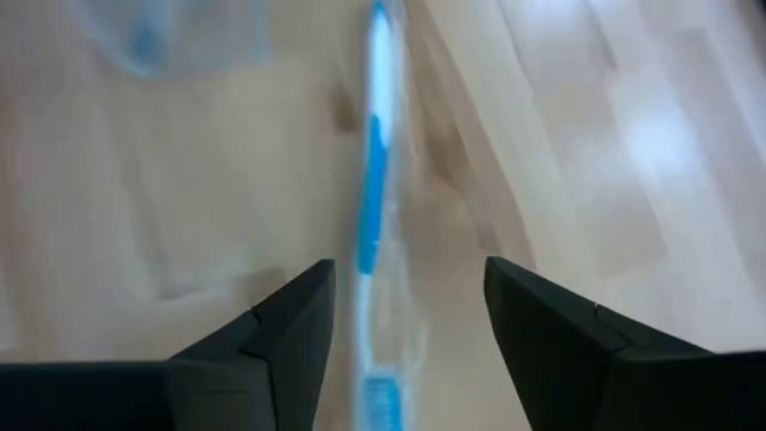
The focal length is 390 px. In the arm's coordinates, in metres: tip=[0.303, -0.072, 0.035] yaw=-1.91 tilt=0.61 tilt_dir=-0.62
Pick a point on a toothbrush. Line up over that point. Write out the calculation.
Toothbrush: at (376, 382)
Spot straight below the gripper: (384, 284)
Error right in the picture ≈ -0.003 m
Error up in the picture ≈ -0.037 m
Picture right, in the arm's axes = (cos(yaw), sin(yaw)) = (cos(-1.91), sin(-1.91)) = (-0.333, -0.943)
Picture up, in the arm's axes = (-sin(yaw), cos(yaw)) = (0.943, -0.333)
Move = error right * picture right + error up * picture up = -0.003 * (-0.333, -0.943) + (-0.037) * (0.943, -0.333) = (-0.034, 0.015) m
Goal = tip + move = (0.303, -0.072) + (-0.034, 0.015) = (0.269, -0.057) m
Distance to move = sqrt((-0.034)^2 + 0.015^2) = 0.037 m
Lined up to begin with (within 0.02 m)? 0.037 >= 0.02, so no
